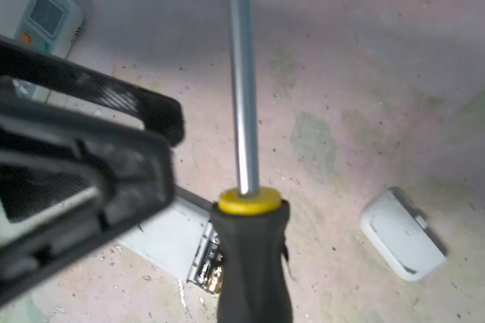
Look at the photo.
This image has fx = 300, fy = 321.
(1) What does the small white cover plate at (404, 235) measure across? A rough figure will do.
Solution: 4 centimetres
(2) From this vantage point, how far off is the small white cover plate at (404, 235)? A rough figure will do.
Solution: 20 centimetres
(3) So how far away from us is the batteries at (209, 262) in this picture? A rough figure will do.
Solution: 24 centimetres
